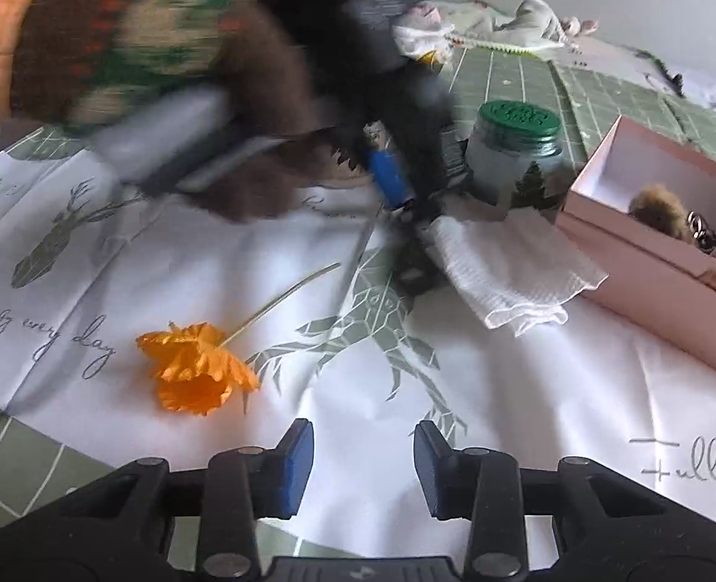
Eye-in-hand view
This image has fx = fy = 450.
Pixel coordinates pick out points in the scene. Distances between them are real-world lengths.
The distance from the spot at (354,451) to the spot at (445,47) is 0.629m.
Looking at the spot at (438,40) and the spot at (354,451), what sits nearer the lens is the spot at (354,451).
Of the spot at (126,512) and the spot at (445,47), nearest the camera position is the spot at (126,512).
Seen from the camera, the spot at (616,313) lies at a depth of 0.262m.
